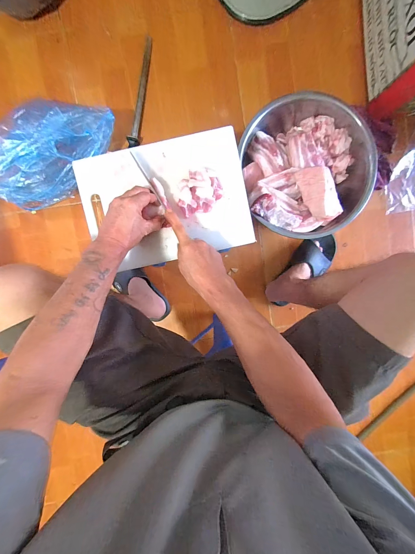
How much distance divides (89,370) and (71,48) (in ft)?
2.965

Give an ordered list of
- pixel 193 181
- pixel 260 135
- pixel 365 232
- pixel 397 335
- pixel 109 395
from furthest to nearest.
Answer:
pixel 365 232 > pixel 260 135 > pixel 193 181 > pixel 109 395 > pixel 397 335

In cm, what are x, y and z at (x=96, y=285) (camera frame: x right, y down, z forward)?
(-16.3, 1.2, 36.3)

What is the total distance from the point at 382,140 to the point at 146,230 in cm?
77.3

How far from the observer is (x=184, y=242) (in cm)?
45.6

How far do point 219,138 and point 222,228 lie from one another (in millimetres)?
182

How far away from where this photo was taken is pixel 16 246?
77.9 cm

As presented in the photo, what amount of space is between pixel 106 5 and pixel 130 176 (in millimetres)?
614

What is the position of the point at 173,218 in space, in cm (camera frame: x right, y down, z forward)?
(-6.6, -11.2, 47.2)

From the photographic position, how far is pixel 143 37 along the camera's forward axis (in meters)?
0.720

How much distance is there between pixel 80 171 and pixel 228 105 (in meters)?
0.497

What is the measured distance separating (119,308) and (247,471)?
12.45 inches

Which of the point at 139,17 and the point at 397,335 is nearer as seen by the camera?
the point at 397,335

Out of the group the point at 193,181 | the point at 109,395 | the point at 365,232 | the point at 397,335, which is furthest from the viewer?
the point at 365,232

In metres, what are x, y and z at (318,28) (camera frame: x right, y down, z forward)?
(0.330, -0.737, 0.733)

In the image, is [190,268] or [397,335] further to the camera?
[190,268]

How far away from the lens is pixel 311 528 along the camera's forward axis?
0.186m

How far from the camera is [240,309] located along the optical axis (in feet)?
1.268

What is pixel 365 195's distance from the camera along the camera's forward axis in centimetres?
66.9

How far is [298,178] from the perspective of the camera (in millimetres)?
654

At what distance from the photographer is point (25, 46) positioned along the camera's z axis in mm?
718

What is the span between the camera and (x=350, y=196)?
2.323 feet

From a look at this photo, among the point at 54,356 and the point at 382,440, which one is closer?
the point at 54,356
